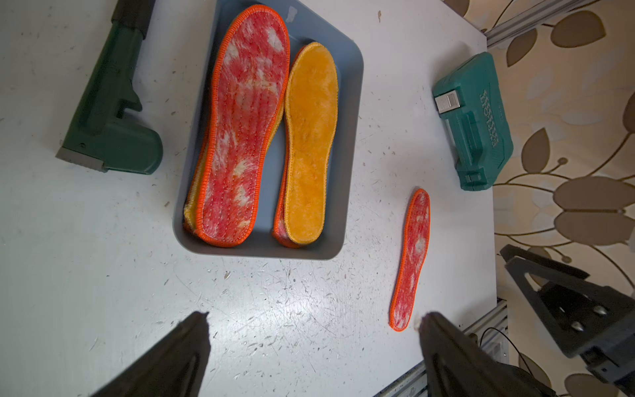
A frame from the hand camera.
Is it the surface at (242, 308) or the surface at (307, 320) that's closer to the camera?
The surface at (242, 308), it seems.

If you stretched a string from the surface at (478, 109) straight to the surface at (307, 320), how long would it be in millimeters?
Roughly 509 millimeters.

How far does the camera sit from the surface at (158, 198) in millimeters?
About 213 millimeters from the camera.

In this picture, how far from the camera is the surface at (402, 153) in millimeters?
Depth: 410 millimeters.

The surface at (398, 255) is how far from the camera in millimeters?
I'd estimate 399 millimeters.

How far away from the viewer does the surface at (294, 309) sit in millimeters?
It's 286 millimeters away.

